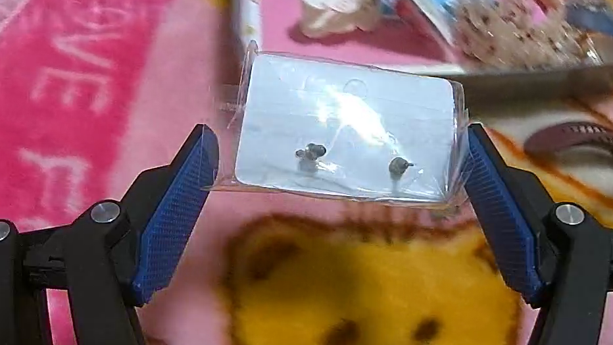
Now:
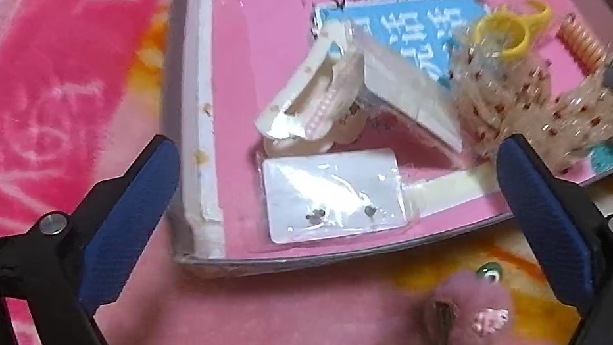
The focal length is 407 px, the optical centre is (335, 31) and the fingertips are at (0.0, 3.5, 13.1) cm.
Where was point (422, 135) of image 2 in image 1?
[425, 24]
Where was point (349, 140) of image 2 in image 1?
[368, 28]
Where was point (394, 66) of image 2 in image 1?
out of view
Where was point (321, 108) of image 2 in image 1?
out of view
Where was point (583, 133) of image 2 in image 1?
[547, 54]
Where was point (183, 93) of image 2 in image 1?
out of view
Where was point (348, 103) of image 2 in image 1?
out of view
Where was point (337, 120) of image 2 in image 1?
[361, 6]
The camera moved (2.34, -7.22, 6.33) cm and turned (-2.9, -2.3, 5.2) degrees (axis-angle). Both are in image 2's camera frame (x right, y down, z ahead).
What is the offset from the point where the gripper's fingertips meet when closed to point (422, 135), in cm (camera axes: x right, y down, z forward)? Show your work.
In image 1: (425, 24)
Lens distortion: small
With the camera's turn undone = (425, 24) rotated by (2.9, 2.3, -5.2) degrees = (441, -6)
Disparity in y = -6 − 135 = -141 px
Pixels from centre = -6 − 31 = -37 px
Depth = (focal length × move down − pixels from centre × move ahead) / disparity = (407 × (-7.22) − (-37) × 6.33) / (-141) = (-2938.54 − (-234.21)) / (-141) = -2704.33 / (-141) = 19.2 cm
Right of the camera ≈ 4.3 cm
Down from the camera ≈ 5.1 cm
From the fingertips = (right, down, depth) − fingertips = (4.3, 5.1, 19.2) − (0.0, 3.5, 13.1) = (4.3, 1.6, 6.1) cm
Is that point where the fingertips would close? no
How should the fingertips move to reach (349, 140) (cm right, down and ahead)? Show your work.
In image 1: (368, 28)
Lens distortion: small
With the camera's turn undone = (368, 28) rotated by (2.9, 2.3, -5.2) degrees = (383, 4)
Disparity in y = 4 − 140 = -136 px
Pixels from centre = 4 − 31 = -27 px
Depth = (focal length × move down − pixels from centre × move ahead) / disparity = (407 × (-7.22) − (-27) × 6.33) / (-136) = (-2938.54 − (-170.91)) / (-136) = -2767.63 / (-136) = 20.4 cm
Right of the camera = (x − centre x) × depth / focal length = (349 − 335) × 20.4 / 407 = 0.7 cm
Down from the camera = (y − centre y) × depth / focal length = (140 − 31) × 20.4 / 407 = 5.5 cm
From the fingertips = (right, down, depth) − fingertips = (0.7, 5.5, 20.4) − (0.0, 3.5, 13.1) = (0.7, 2.0, 7.3) cm
Is that point where the fingertips would close? no
